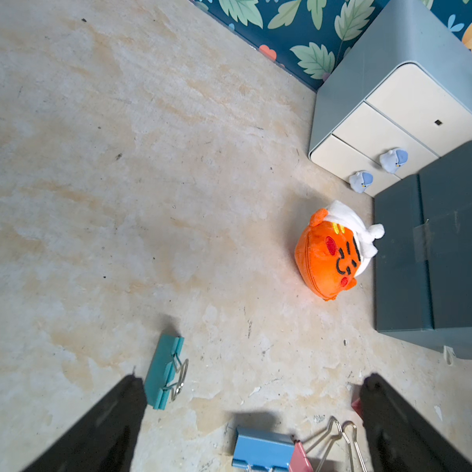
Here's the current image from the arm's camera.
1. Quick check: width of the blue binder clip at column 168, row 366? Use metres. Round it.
Around 0.03m.
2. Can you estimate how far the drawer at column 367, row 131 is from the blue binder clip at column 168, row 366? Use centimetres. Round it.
Around 33cm.
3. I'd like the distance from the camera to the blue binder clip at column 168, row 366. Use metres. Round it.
Around 0.22m.
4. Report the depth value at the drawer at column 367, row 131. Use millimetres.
Around 335mm.
